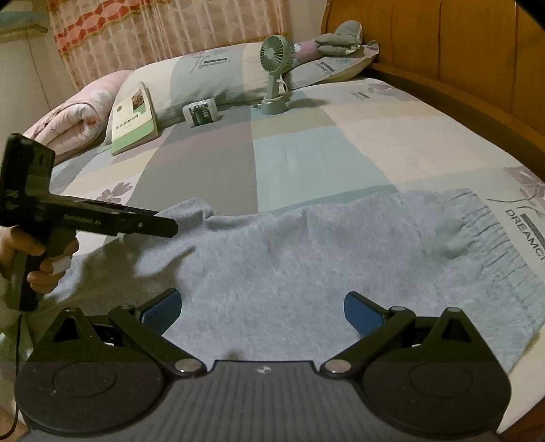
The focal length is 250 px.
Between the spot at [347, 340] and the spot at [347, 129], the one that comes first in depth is the spot at [347, 340].
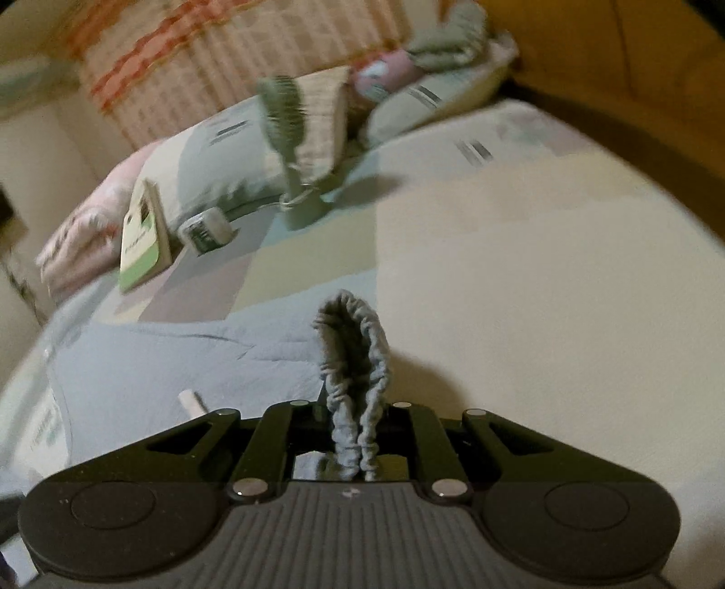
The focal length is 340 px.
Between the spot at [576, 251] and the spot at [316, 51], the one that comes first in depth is the spot at [576, 251].
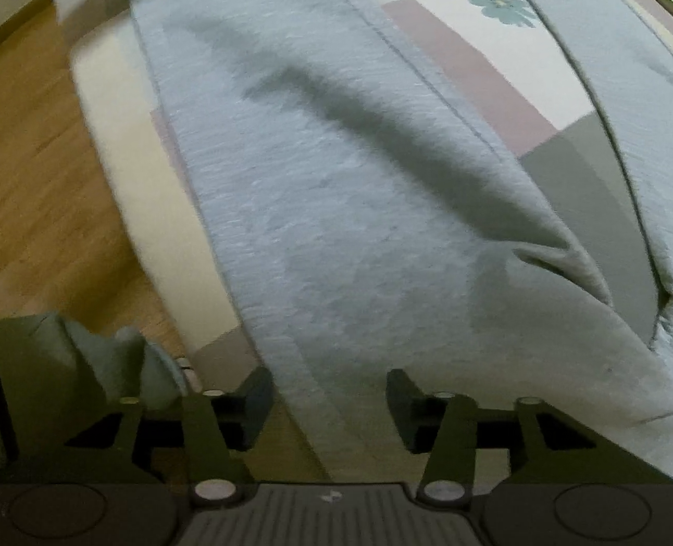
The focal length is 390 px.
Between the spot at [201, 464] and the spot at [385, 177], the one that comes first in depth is the spot at [201, 464].
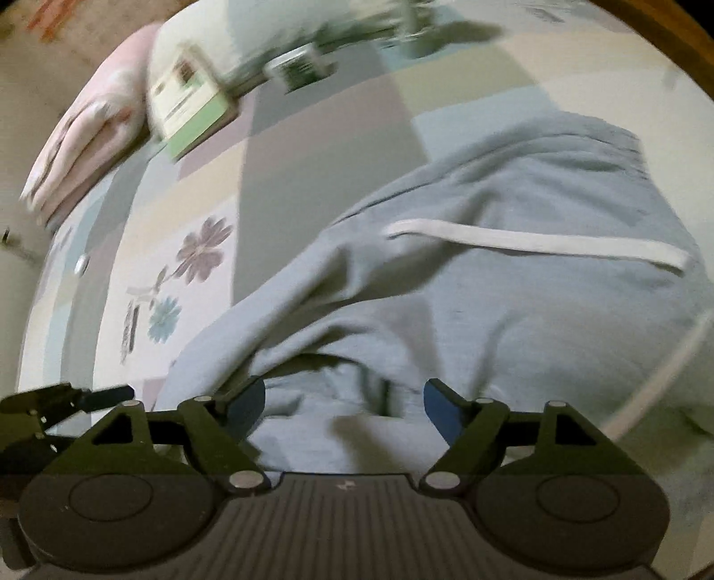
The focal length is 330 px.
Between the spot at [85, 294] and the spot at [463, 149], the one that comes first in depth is the spot at [463, 149].
